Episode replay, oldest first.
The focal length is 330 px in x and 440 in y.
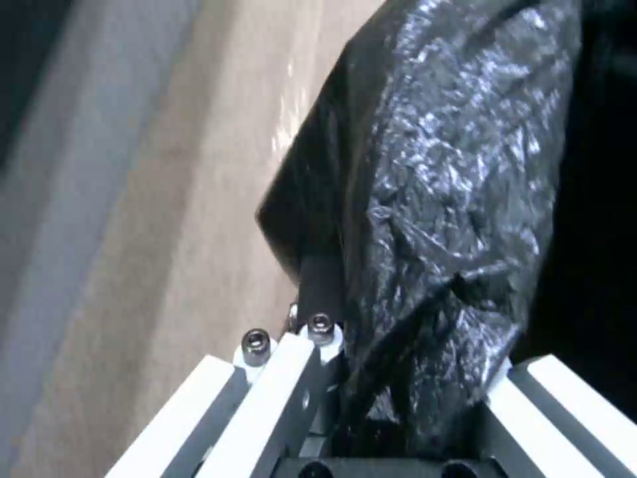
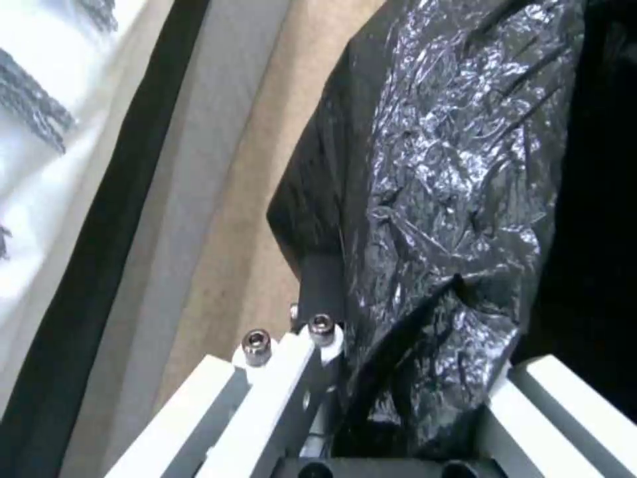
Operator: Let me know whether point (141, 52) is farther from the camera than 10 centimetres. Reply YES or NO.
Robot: YES
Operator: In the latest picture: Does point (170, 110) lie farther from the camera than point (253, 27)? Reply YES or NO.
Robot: NO
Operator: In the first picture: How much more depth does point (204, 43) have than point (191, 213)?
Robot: 8.8 centimetres
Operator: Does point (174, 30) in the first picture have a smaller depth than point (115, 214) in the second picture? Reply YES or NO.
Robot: NO
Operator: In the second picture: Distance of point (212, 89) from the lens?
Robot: 49.3 centimetres
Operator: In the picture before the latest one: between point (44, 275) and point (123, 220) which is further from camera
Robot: point (123, 220)
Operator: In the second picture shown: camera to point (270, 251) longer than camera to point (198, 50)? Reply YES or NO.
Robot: YES
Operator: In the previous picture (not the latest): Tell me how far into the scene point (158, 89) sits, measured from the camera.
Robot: 48.7 centimetres
